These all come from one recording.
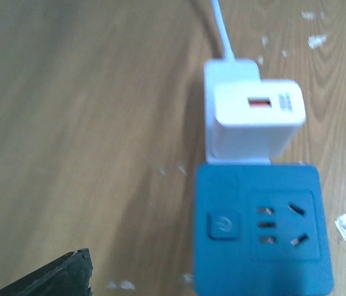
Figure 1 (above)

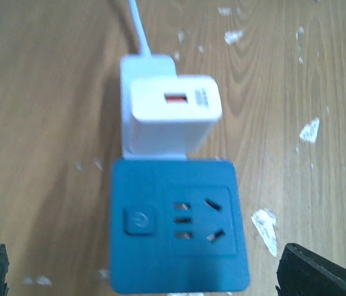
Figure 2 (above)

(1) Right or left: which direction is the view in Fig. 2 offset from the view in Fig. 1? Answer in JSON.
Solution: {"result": "right"}
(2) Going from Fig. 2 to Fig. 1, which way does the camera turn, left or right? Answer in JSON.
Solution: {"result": "left"}
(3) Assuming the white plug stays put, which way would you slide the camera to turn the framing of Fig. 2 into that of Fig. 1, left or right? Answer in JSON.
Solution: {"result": "left"}
